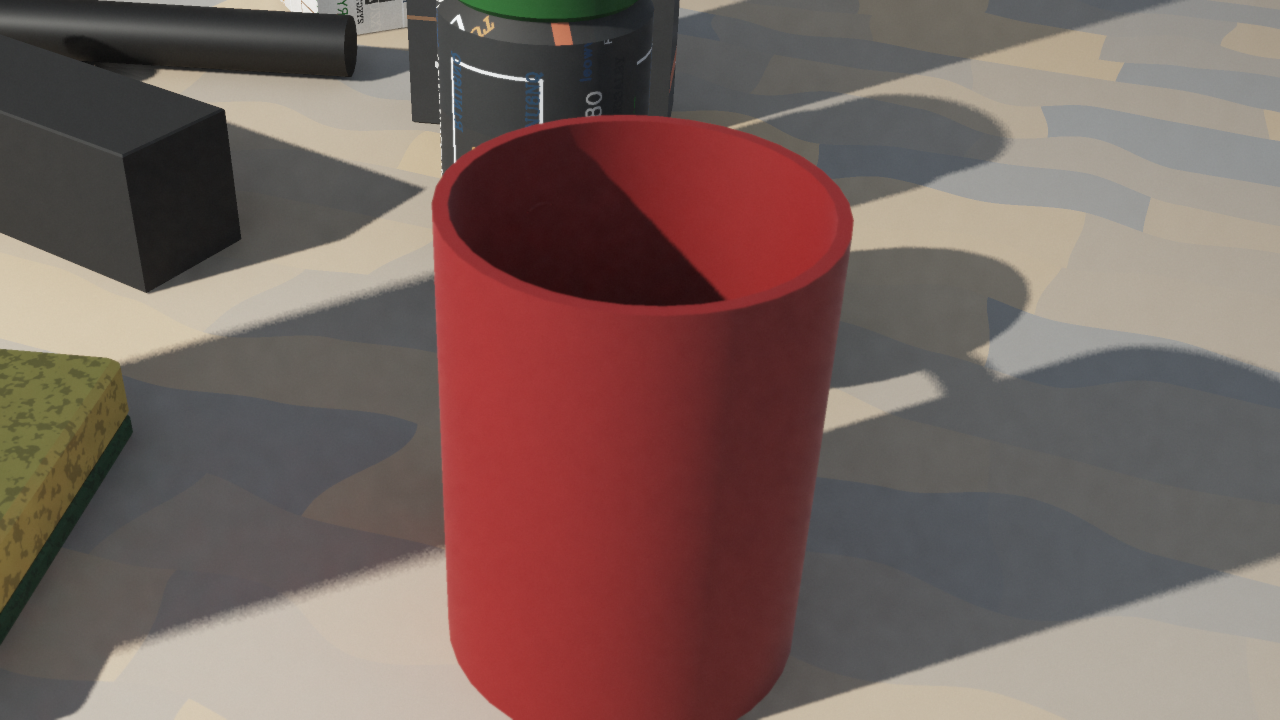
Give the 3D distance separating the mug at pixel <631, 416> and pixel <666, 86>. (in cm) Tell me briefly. approx 30.4 cm
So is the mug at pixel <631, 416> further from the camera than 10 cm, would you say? Yep.
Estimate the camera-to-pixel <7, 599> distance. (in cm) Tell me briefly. It's 31.8 cm away.
